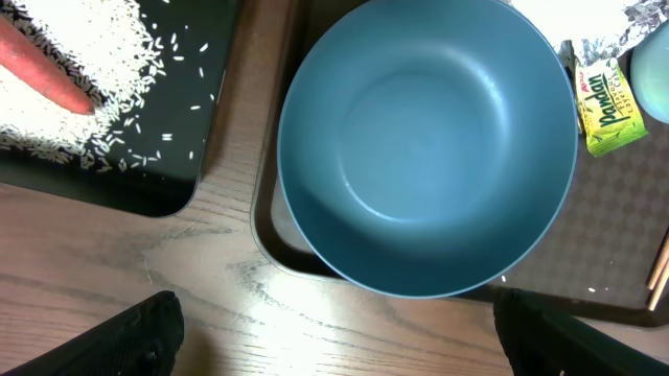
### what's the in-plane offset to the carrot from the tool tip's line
Left by 0.192 m; up by 0.052 m.

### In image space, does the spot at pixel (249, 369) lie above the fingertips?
No.

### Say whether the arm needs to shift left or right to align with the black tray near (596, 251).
Right.

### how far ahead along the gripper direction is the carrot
0.149 m.

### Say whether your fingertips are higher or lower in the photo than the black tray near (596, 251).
Lower.

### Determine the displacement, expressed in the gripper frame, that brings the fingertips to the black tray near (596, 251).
Right by 0.233 m; down by 0.111 m; forward by 0.177 m.

